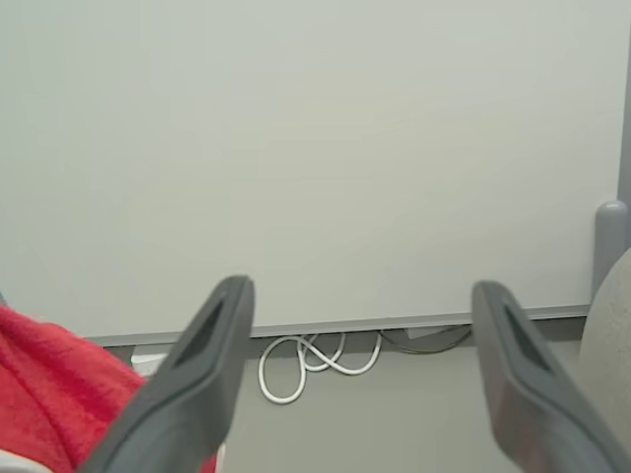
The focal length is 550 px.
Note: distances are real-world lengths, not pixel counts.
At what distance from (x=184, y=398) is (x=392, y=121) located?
0.632 meters

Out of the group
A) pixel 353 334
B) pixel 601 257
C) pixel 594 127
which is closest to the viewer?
pixel 594 127

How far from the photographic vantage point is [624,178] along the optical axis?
2.168ft

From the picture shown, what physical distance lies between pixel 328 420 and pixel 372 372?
11.1 cm

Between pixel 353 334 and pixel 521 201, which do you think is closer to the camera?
pixel 521 201

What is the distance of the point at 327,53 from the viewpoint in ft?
2.143

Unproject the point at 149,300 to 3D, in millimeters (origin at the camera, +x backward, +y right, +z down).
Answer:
(-874, -257, 101)

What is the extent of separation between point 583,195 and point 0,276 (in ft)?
2.876

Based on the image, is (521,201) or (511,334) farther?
(521,201)

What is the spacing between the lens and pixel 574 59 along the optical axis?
60.8 centimetres

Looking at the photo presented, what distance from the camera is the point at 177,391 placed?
3.12 inches

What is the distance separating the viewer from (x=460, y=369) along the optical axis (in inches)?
31.48

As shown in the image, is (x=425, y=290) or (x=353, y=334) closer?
(x=425, y=290)

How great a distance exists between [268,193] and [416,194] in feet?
0.652

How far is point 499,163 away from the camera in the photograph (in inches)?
26.73

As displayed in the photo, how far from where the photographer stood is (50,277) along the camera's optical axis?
0.884 meters

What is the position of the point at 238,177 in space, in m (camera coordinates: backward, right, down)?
(-0.749, -0.102, -0.078)

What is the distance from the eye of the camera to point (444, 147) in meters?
0.681

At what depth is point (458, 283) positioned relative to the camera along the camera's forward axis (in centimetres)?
76.7

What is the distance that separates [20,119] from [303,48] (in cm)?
39.4

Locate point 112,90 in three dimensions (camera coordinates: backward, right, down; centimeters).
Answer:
(-72.1, -25.4, -18.3)

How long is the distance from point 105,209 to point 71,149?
91mm

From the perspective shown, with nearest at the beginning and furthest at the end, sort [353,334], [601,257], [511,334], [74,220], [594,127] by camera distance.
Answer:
[511,334]
[594,127]
[601,257]
[74,220]
[353,334]
